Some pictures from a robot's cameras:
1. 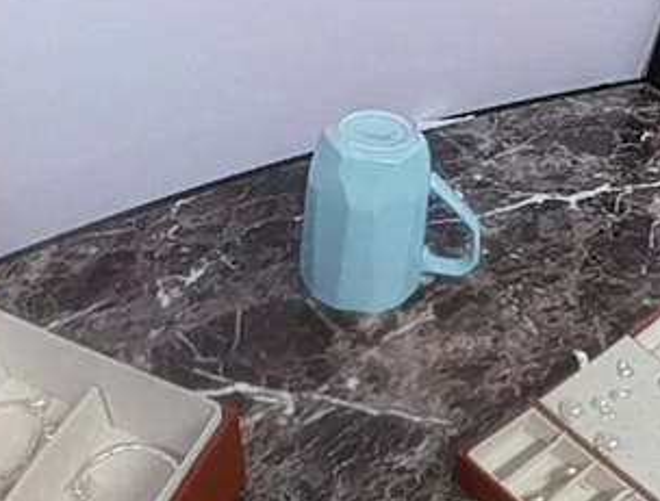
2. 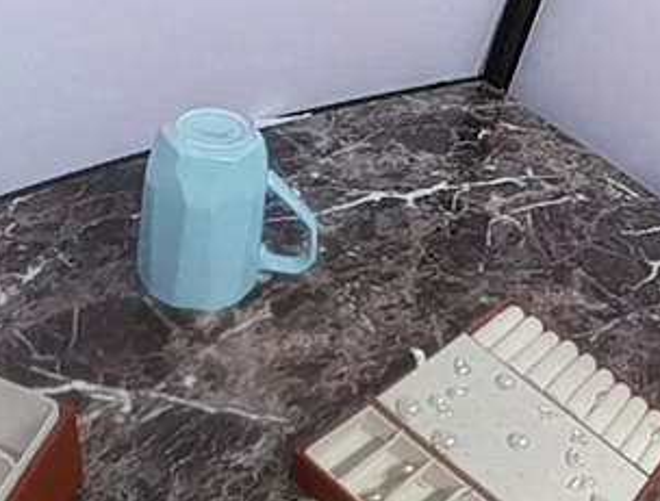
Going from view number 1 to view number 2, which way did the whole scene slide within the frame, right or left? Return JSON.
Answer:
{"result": "left"}
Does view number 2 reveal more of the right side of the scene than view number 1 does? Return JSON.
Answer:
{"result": "yes"}
